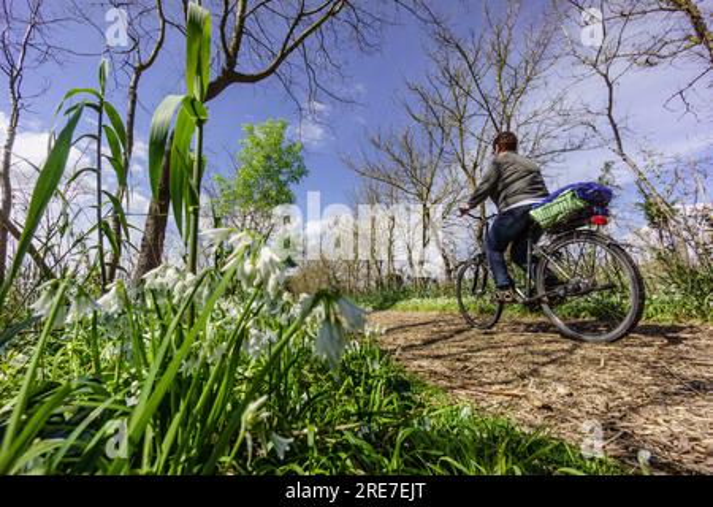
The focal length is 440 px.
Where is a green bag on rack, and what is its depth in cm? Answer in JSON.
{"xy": [558, 209], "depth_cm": 303.8}
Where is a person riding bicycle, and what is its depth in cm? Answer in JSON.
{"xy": [512, 209], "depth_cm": 354.8}
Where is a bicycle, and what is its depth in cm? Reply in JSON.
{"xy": [575, 289], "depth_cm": 307.9}
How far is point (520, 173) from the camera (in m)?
3.579
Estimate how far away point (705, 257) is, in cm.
416.3
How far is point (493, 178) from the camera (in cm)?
373.5
